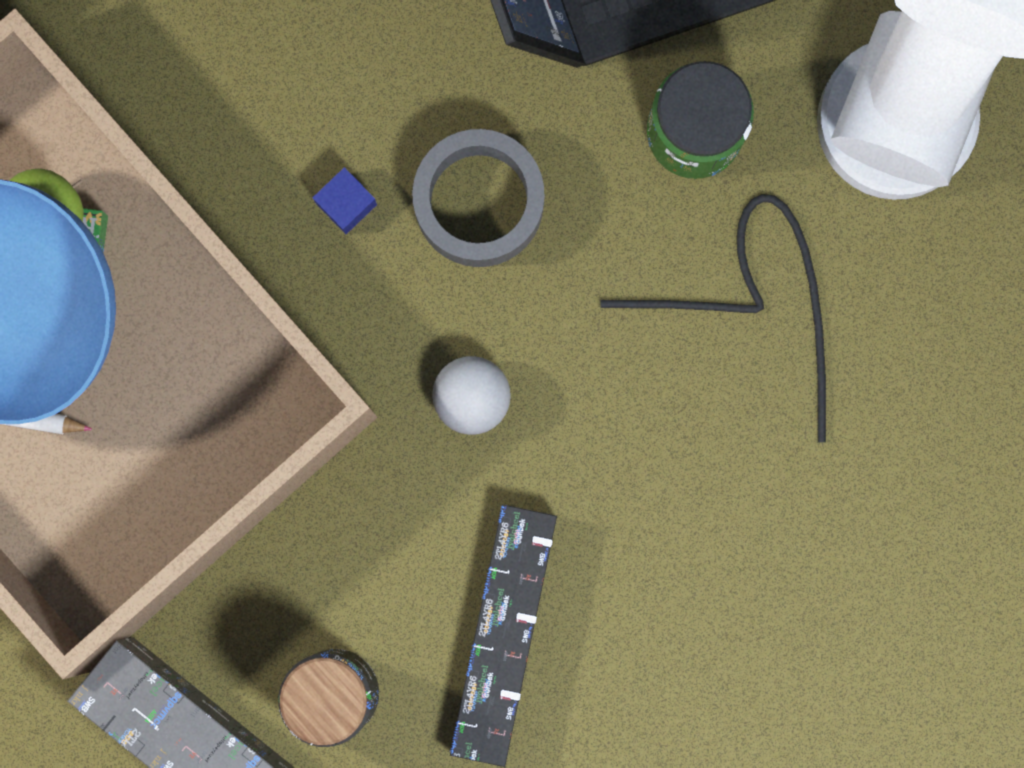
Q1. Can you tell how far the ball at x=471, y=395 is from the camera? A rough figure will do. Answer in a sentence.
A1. The estimated depth of the ball at x=471, y=395 from the camera is 7 feet.

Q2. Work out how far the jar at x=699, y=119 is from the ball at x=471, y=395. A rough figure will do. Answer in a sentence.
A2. The distance from the jar at x=699, y=119 to the ball at x=471, y=395 is 1 foot.

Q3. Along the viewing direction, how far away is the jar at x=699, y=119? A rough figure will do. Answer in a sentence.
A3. The depth at the jar at x=699, y=119 is 6 feet.

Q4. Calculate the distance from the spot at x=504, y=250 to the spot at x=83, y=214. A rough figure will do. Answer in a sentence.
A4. The Euclidean distance from the spot at x=504, y=250 to the spot at x=83, y=214 measures 1 foot.

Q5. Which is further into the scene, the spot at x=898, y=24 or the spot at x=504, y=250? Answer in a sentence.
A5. Seen from the camera, of the spot at x=898, y=24 and the spot at x=504, y=250 the further one is the spot at x=504, y=250.

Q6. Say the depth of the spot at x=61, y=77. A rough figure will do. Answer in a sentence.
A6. From the look of it, the spot at x=61, y=77 is 6 feet from the camera.

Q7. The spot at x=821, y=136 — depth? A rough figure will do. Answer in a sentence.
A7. The spot at x=821, y=136 appears at a camera distance of 7 feet.

